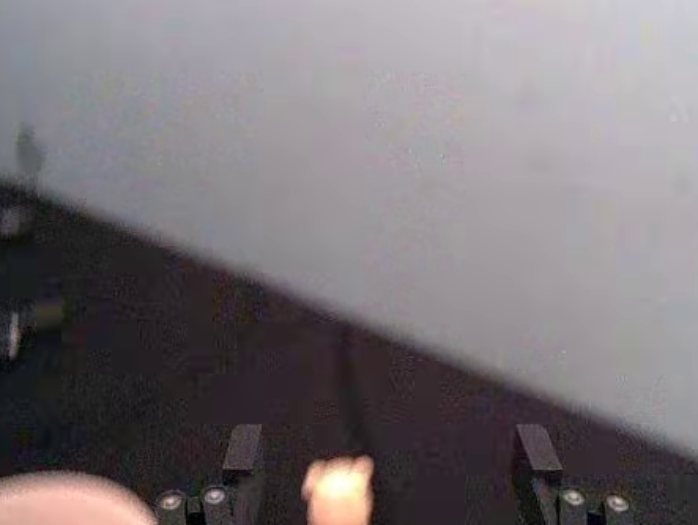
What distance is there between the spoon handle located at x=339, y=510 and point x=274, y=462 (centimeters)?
In the real scene, the spoon handle located at x=339, y=510 and point x=274, y=462 are separated by 22.3 cm, point to point.
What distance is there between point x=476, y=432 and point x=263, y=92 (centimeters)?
In the real scene, point x=476, y=432 and point x=263, y=92 are separated by 32.2 cm, point to point.
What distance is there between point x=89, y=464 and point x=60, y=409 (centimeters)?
In the real scene, point x=89, y=464 and point x=60, y=409 are separated by 6.3 cm, point to point.
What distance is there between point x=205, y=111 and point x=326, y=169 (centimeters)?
In the real scene, point x=205, y=111 and point x=326, y=169 are separated by 14.0 cm, point to point.
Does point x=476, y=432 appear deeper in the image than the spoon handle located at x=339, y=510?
yes
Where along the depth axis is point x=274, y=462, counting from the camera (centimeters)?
The distance from the camera to point x=274, y=462 is 40.6 cm.
